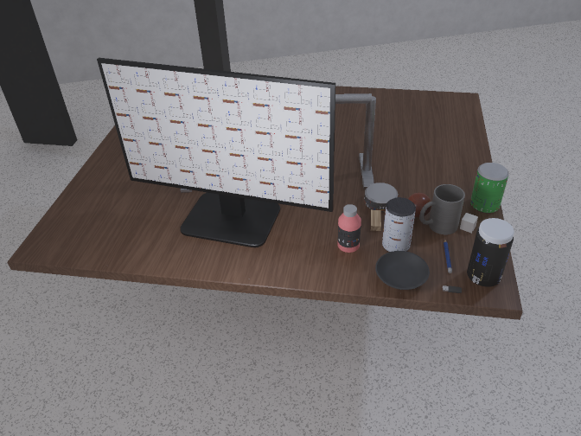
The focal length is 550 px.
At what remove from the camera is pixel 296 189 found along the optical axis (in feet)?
4.104

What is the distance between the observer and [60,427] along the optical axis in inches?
67.06

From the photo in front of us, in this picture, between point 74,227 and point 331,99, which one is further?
point 74,227

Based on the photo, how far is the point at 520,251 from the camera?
221.3cm

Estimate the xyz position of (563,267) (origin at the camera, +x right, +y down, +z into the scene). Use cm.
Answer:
(108.3, 19.7, 213.4)

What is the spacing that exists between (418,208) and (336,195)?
22.5cm

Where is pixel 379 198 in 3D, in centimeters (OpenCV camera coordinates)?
(22.6, -4.9, 137.2)

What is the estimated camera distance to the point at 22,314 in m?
2.057

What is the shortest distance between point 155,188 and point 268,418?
791mm

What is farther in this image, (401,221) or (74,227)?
(74,227)

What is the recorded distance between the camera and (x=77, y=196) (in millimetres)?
1478

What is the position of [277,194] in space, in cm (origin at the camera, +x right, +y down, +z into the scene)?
(-2.9, -5.6, 127.7)

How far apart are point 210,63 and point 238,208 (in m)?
1.113

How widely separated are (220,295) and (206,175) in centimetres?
88.6

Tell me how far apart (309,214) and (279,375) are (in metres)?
0.685

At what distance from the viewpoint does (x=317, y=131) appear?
1.135 metres

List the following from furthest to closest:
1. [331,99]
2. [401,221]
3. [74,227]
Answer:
[74,227]
[401,221]
[331,99]

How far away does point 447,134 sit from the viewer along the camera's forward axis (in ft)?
5.426

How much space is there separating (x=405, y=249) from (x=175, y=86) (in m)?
0.631

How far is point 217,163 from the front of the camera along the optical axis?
126.9cm

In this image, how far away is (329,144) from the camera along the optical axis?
3.765 ft

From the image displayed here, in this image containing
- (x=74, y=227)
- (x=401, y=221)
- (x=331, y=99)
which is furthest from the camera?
(x=74, y=227)
